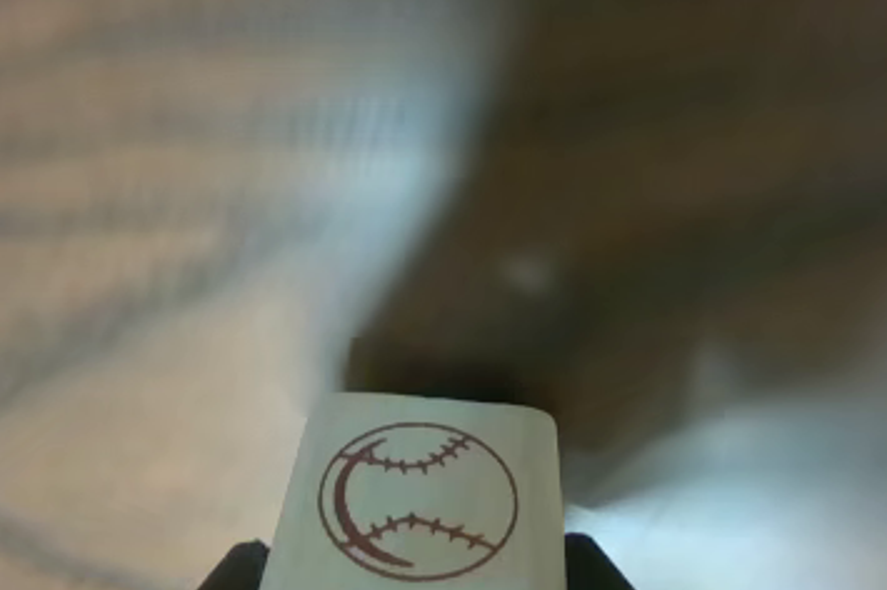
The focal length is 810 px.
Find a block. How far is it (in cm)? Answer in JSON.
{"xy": [413, 583], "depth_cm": 7.4}
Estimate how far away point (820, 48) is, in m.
0.073
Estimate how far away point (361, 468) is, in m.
0.084
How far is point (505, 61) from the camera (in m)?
0.082
